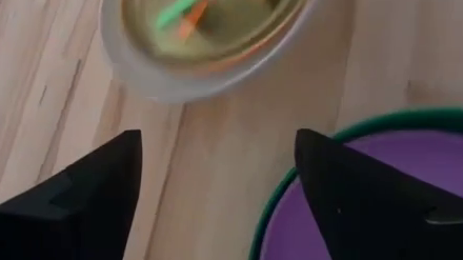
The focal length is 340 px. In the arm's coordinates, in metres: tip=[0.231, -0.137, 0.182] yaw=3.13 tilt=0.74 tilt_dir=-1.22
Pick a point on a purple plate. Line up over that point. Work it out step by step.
Purple plate: at (459, 162)
Going straight down, the gripper lands at: (280, 182)
Offset right in the image ≈ 0.117 m
Offset up in the image ≈ 0.006 m
Image right, in the arm's axes = (cos(yaw), sin(yaw)) = (cos(3.13), sin(3.13)) = (-1.000, 0.012)
Image up, in the arm's axes = (-sin(yaw), cos(yaw)) = (-0.012, -1.000)
Move = offset right × image right + offset up × image up = 0.117 × (-1.000, 0.012) + 0.006 × (-0.012, -1.000) = (-0.117, -0.005) m
Target = tip + move = (0.231, -0.137) + (-0.117, -0.005) = (0.114, -0.142) m
Length of the move = √((-0.117)² + (-0.005)²) = 0.117 m
Lined up already (within 0.02 m)? 0.117 ≥ 0.02, so no
